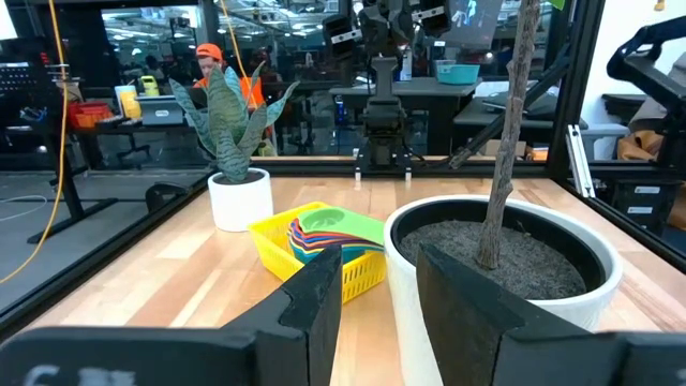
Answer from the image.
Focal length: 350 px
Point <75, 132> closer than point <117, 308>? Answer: No.
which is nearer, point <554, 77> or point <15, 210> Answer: point <554, 77>
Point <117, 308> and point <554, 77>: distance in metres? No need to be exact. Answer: 0.8
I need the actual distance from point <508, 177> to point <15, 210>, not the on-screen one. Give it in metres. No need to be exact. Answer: 3.9
